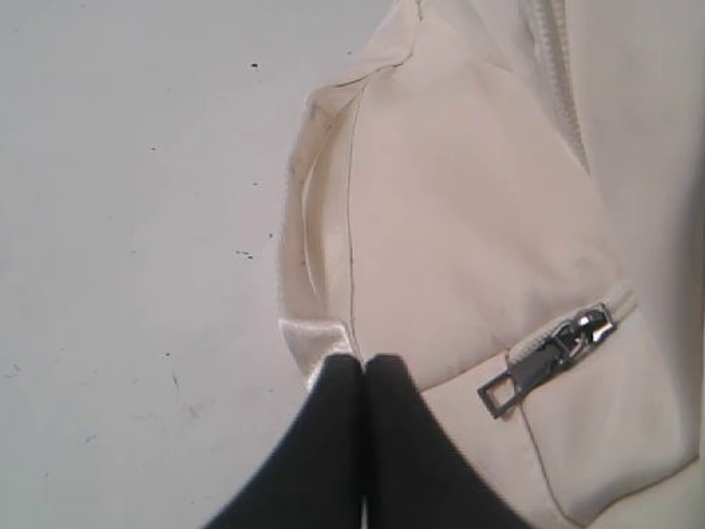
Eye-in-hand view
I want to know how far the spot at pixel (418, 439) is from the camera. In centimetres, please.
9.0 cm.

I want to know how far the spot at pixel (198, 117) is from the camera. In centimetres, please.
39.7 cm.

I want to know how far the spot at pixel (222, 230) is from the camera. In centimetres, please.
33.5 cm.

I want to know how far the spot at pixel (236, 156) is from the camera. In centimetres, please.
37.3 cm.

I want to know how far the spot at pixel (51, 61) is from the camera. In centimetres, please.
43.6 cm.

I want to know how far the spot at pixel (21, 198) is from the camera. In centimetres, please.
34.9 cm.

